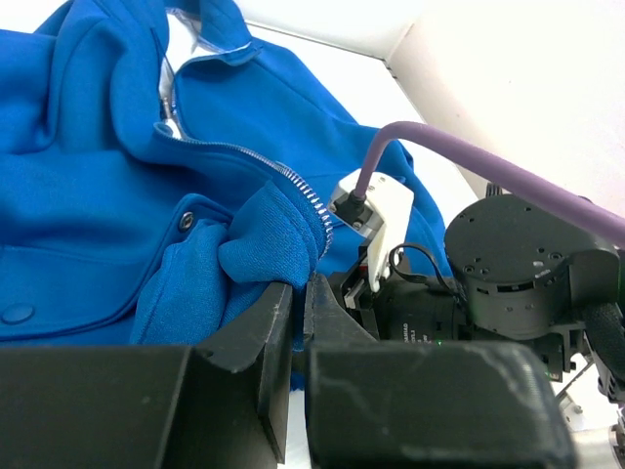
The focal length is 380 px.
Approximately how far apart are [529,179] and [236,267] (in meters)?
0.10

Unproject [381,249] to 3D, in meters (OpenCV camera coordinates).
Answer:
(0.042, 0.006, 0.244)

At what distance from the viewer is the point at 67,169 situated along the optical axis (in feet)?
0.98

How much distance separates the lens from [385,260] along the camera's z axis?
0.835 feet

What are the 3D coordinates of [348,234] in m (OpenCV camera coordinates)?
(0.035, -0.005, 0.408)

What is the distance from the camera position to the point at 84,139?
314 millimetres

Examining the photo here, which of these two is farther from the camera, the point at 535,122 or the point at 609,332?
the point at 535,122

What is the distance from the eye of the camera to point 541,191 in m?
0.12

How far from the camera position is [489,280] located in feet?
0.56

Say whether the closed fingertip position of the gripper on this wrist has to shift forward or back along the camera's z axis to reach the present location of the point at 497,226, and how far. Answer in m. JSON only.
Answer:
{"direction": "forward", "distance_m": 0.032}

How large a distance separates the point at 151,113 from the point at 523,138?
0.70 metres

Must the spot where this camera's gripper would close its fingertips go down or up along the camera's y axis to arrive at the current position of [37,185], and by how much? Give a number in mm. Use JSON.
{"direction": "up", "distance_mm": 57}

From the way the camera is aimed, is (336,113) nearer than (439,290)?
No

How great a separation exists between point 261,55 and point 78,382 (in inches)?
22.73

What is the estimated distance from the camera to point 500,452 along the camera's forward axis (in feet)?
0.09

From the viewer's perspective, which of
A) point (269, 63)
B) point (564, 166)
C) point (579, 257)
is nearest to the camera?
point (579, 257)

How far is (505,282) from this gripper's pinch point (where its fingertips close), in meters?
0.09

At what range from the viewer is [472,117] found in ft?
2.72

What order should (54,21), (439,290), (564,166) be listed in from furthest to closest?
(564,166) > (54,21) > (439,290)

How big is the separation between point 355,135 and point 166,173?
0.915ft

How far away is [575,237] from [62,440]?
19.1cm

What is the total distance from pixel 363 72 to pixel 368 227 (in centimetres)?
61.7

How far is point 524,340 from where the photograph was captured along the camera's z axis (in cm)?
20.7

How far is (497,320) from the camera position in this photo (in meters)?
0.19

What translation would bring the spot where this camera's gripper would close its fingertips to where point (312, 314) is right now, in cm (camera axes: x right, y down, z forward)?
(0.5, 0.3, -4.8)

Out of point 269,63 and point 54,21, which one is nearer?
point 54,21

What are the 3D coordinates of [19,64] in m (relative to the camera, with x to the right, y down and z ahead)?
(-0.241, -0.143, 0.308)
